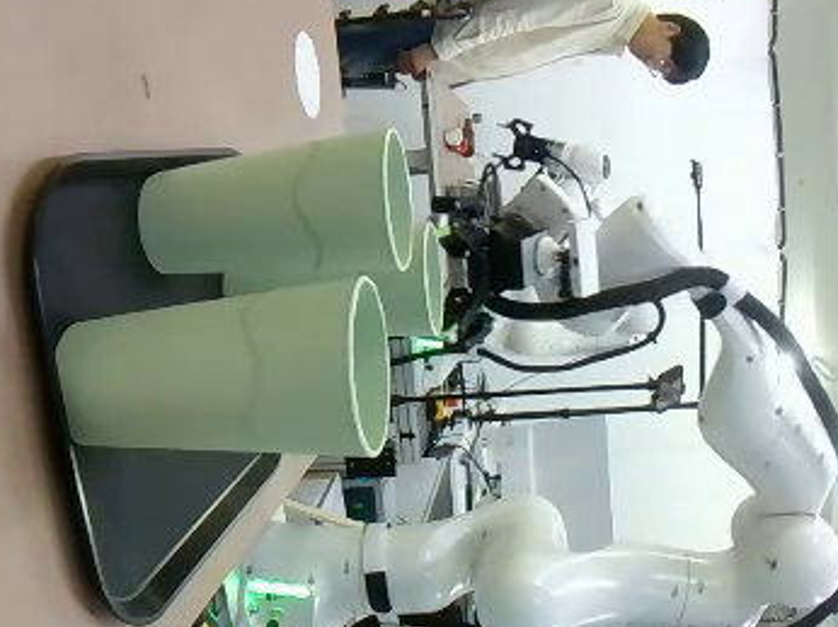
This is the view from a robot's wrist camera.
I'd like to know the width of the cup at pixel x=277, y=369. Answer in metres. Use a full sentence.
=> The width of the cup at pixel x=277, y=369 is 0.069 metres.
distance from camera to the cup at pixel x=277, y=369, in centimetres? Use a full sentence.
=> In this image, the depth of the cup at pixel x=277, y=369 is roughly 37.8 centimetres.
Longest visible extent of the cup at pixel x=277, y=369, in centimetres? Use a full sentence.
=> Measured along its longest side, the cup at pixel x=277, y=369 is about 17.0 centimetres.
